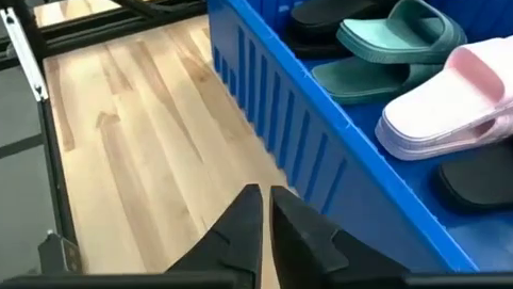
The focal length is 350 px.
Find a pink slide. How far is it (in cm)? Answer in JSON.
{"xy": [498, 74], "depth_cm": 42.5}
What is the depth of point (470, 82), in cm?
46.1
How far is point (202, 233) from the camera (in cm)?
43.4
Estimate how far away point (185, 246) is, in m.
0.423
